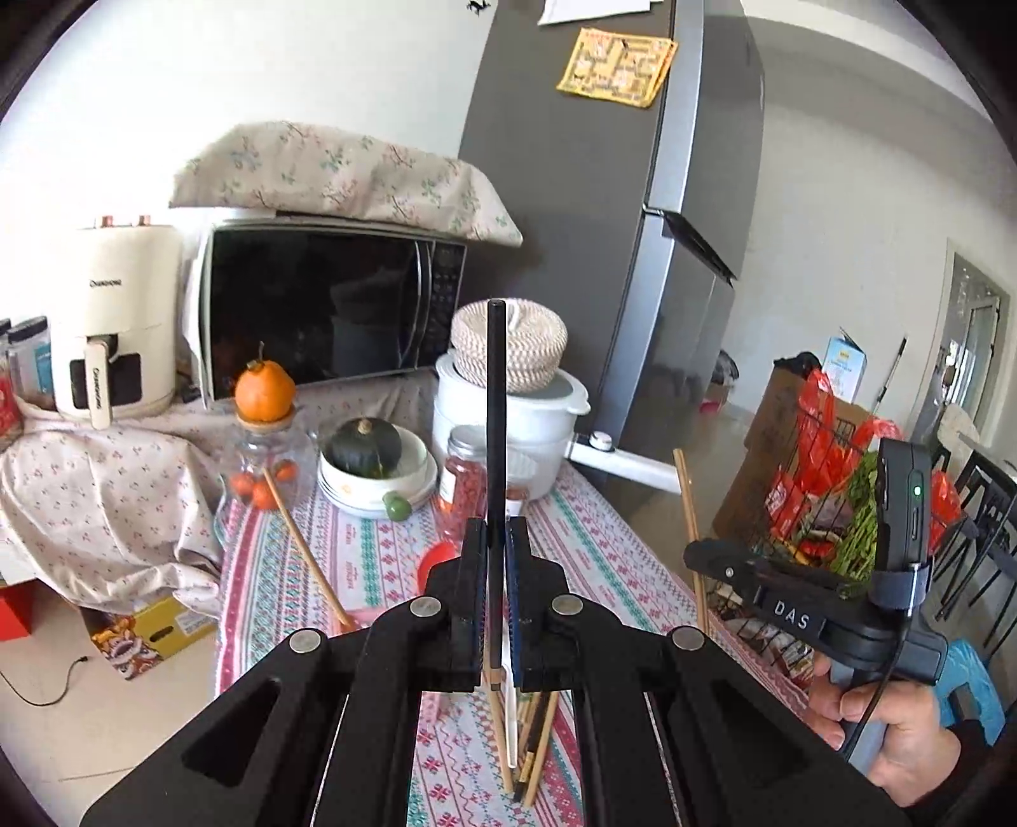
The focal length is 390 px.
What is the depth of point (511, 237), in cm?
64.2
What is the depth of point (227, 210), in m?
0.352
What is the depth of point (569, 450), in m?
0.604
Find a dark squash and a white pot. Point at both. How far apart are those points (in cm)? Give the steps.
Dark squash: pixel (365, 446), depth: about 48.6 cm
White pot: pixel (541, 417), depth: about 52.2 cm
Gap across the image: about 23.3 cm
Depth gap = 52.2 - 48.6 = 3.6 cm
Total distance = sqrt(gap across the image^2 + depth gap^2) = sqrt(23.3^2 + 3.6^2) = 23.6 cm
